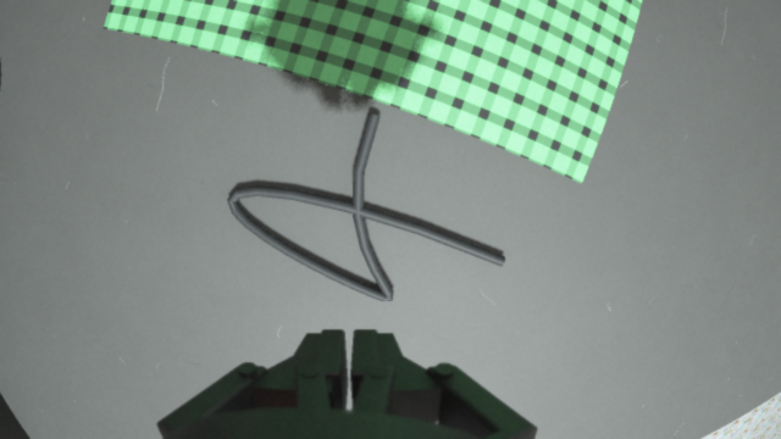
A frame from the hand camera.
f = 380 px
- Is the tool tip left of point 481,177? Yes or no?
- yes
- State the lateral offset of point 371,44 with respect to the gripper tips. Reply in plain English.
- 0.7 centimetres right or so.
- How far from the tips of my gripper is point 735,127? Reply in plain English.
- My estimate: 30.8 centimetres.
- Point 481,177: how far in front of the fingers, along the direction the hand points? Reply in plain English.
- 12.0 centimetres forward.
